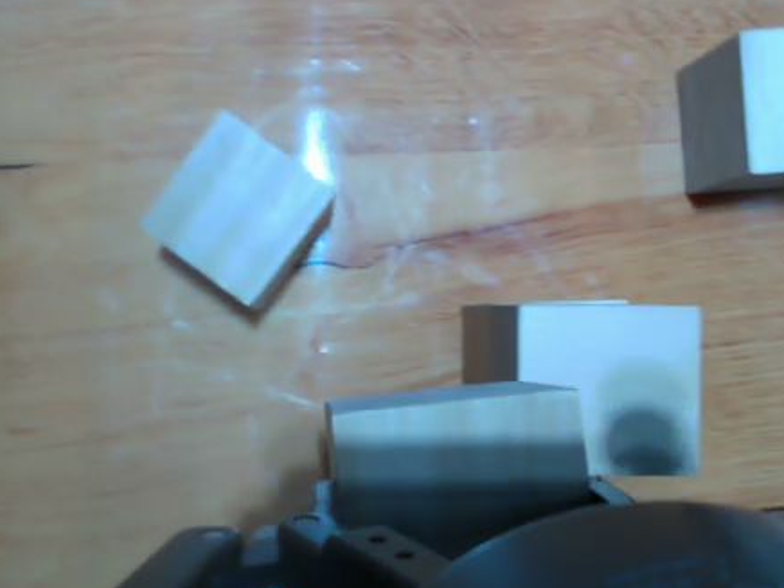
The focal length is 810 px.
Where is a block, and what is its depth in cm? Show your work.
Pixel: (232, 214)
Endpoints: (181, 168), (297, 253)
Span in the image = sqrt((297 - 181)^2 + (253 - 168)^2) = 144 px
Real span ≈ 5.9 cm
Distance from the camera = focal length * real span / span in the image = 810 * 5.9 / 144 = 33.2 cm
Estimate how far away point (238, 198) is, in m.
0.335
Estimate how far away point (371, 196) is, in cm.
39.4
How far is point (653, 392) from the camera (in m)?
0.275
